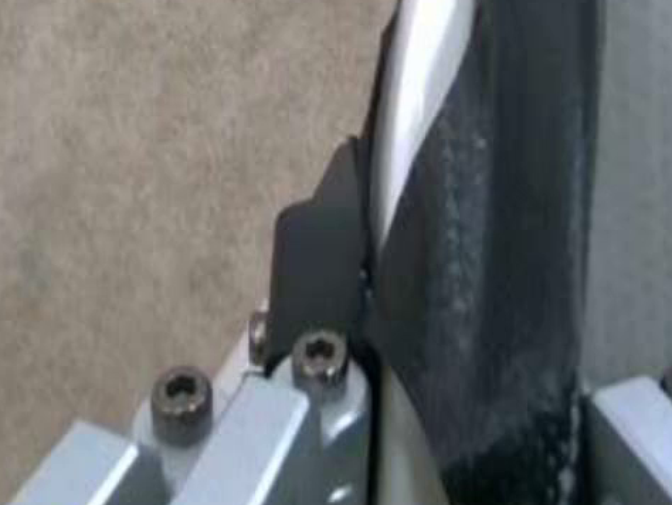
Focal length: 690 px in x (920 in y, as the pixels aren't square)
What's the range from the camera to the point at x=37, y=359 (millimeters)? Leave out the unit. 494
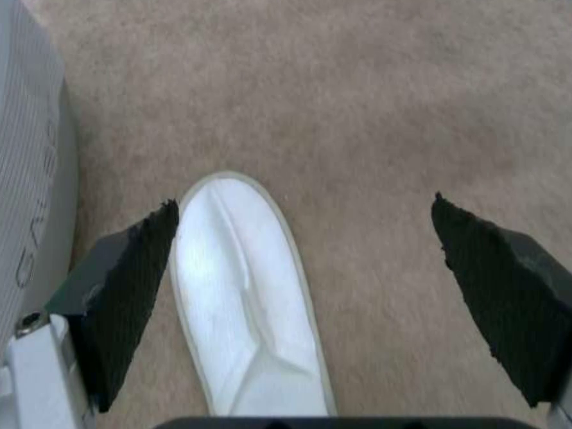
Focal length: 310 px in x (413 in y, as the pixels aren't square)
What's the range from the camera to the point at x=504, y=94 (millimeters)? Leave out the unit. 339
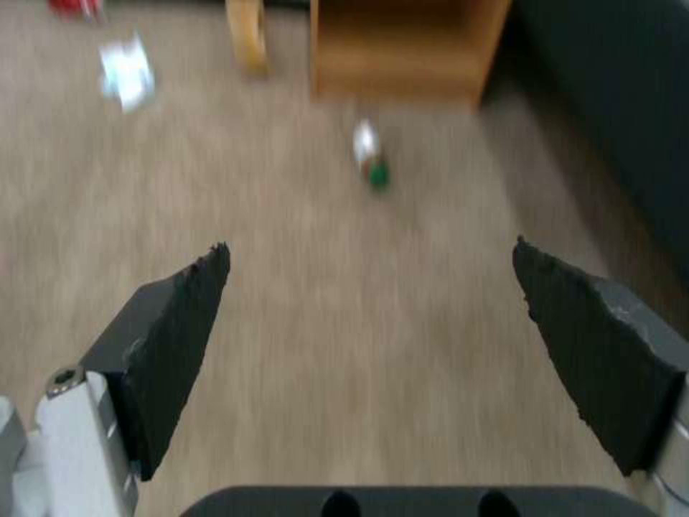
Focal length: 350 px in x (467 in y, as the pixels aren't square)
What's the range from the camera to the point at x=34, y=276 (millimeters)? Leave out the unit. 520
